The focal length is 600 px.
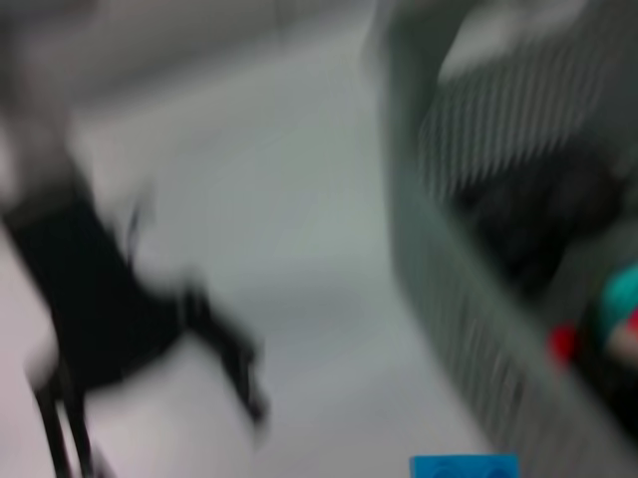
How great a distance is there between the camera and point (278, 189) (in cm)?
55.8

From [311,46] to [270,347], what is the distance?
362 mm

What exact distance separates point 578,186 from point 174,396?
339 mm

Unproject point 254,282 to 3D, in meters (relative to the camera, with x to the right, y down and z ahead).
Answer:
(-0.059, 0.033, 0.503)

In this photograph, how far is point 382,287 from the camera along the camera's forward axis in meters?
0.485

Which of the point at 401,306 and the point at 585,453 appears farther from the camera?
the point at 401,306

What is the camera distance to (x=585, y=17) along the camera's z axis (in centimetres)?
42.3

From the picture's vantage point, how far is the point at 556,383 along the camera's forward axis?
257 mm

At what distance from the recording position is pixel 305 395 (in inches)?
17.38

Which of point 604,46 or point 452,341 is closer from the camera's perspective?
point 452,341

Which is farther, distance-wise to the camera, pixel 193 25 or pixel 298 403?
pixel 193 25

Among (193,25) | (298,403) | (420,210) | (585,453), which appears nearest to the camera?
(585,453)

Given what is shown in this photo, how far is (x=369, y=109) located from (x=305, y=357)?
27.0 cm

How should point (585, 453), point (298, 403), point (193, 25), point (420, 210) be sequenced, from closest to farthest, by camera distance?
point (585, 453) → point (420, 210) → point (298, 403) → point (193, 25)

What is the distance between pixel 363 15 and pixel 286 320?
446mm

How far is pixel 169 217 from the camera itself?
0.555 metres

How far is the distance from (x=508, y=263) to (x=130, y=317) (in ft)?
0.917

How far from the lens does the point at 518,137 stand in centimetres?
48.1

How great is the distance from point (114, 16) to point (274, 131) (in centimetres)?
26.7

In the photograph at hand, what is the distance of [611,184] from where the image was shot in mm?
465

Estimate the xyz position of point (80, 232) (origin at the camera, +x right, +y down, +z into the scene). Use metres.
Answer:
(-0.105, -0.004, 0.262)

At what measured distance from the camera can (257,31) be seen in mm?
764

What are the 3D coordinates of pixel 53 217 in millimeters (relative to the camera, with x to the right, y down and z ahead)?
(-115, -11, 257)
